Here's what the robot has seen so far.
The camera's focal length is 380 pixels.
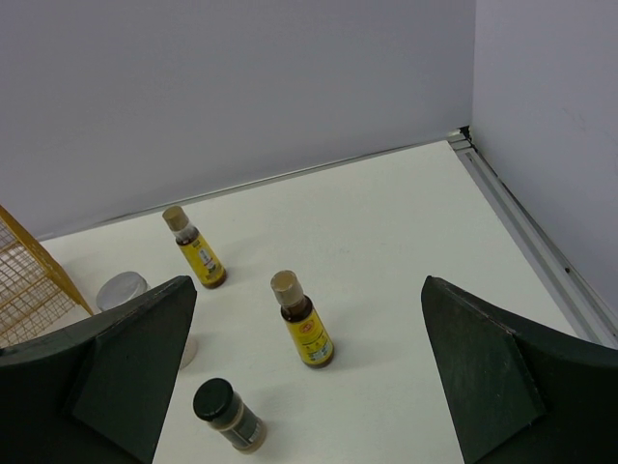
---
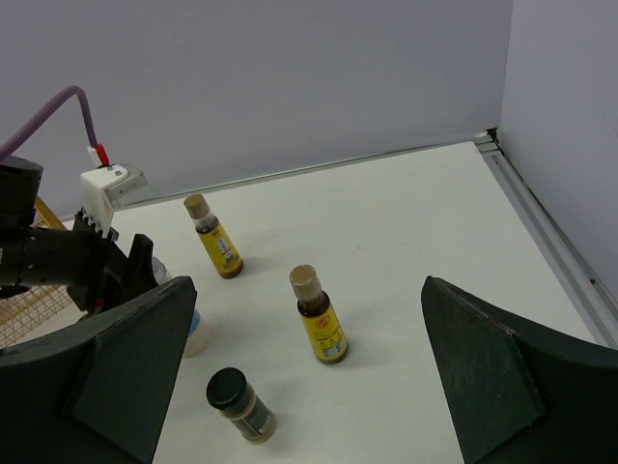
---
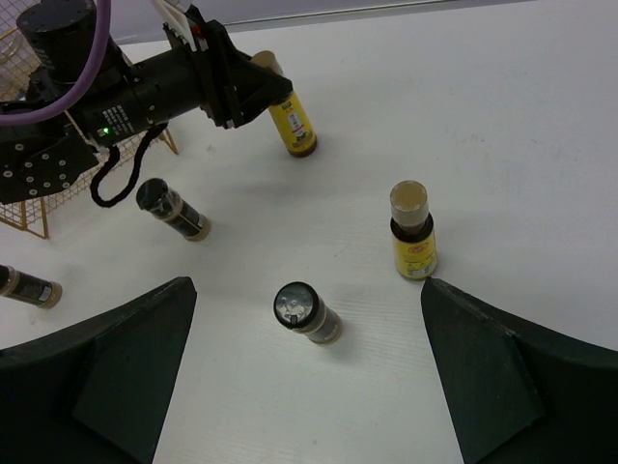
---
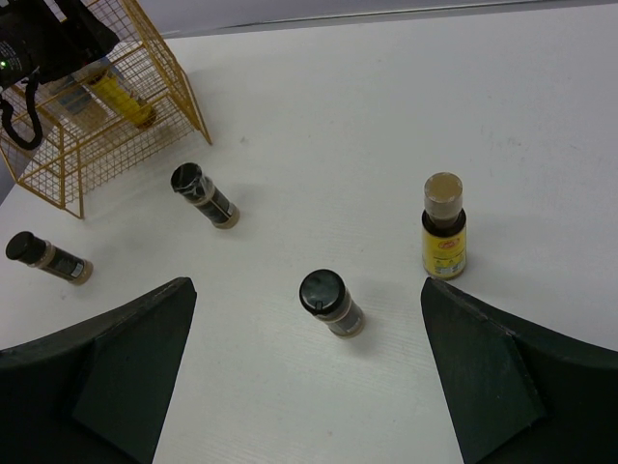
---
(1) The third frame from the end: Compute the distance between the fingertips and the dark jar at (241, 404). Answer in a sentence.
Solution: Distance from the claw tips to the dark jar at (241, 404) is estimated at 26.4cm.
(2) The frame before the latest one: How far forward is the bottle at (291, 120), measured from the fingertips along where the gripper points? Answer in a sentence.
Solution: Projected onto the approach axis, the distance from the fingertips to the bottle at (291, 120) comes to 32.5cm.
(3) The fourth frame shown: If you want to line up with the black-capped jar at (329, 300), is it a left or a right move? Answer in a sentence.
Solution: With respect to the fingers, the black-capped jar at (329, 300) is located on the right.
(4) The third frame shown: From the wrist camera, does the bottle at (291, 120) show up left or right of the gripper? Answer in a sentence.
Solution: The bottle at (291, 120) is positioned to the gripper's left.
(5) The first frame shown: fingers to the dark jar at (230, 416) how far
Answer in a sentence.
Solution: The dark jar at (230, 416) lies roughly 27.1cm from the fingertips.
